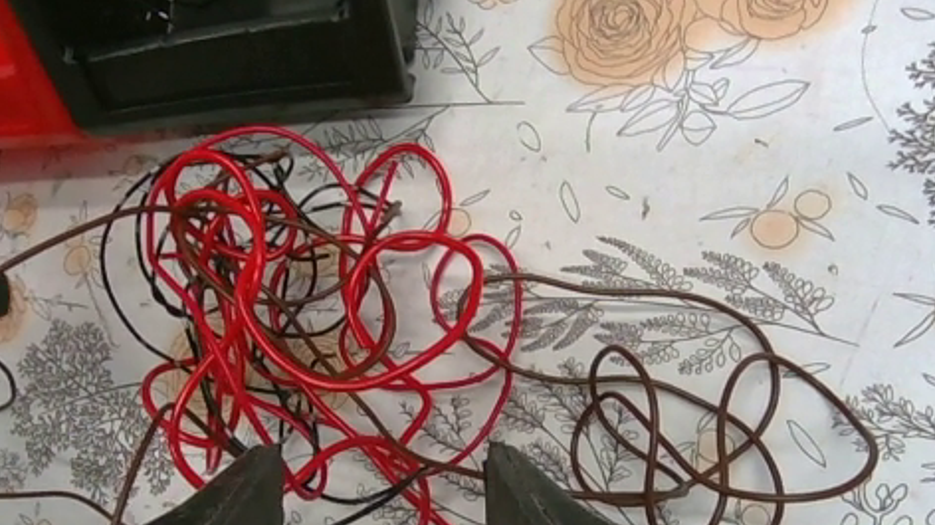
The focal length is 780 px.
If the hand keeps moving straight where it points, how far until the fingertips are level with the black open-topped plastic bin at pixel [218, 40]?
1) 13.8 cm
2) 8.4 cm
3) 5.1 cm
1
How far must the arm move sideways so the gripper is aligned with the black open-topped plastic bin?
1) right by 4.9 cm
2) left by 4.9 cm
2
